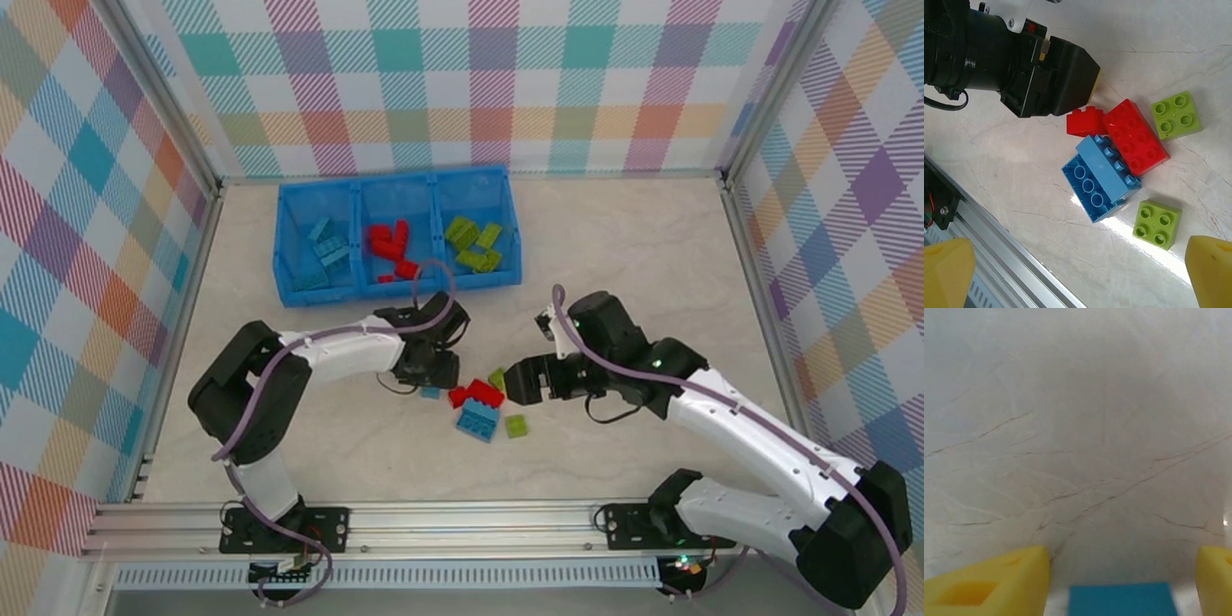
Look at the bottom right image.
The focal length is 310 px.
the small blue brick at x=1124, y=609 fingertip range	13mm
